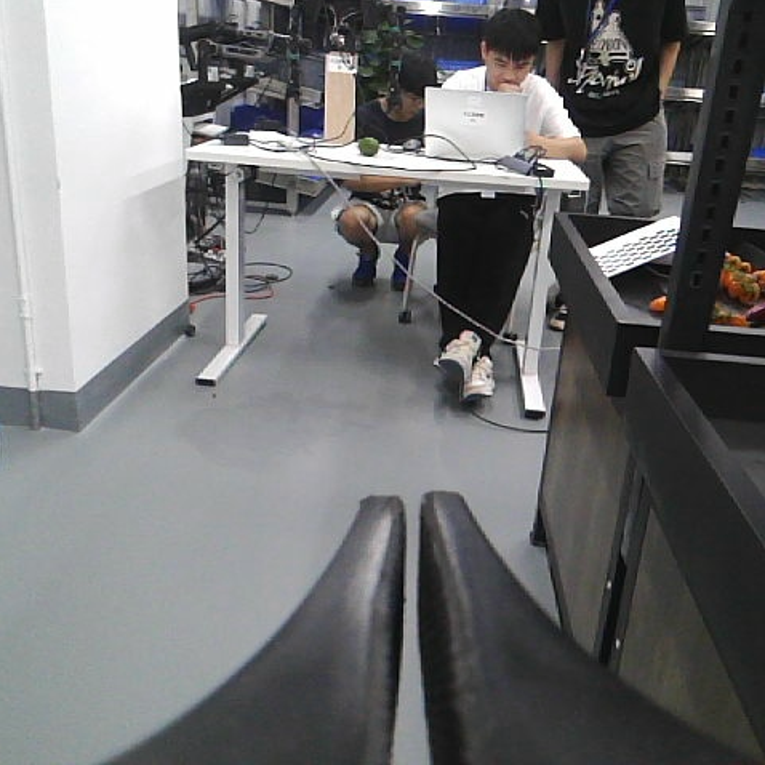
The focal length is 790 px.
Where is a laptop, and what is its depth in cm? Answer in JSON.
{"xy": [474, 125], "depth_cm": 249.3}
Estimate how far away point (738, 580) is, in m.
0.583
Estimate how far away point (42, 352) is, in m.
2.178
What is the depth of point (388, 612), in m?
0.086
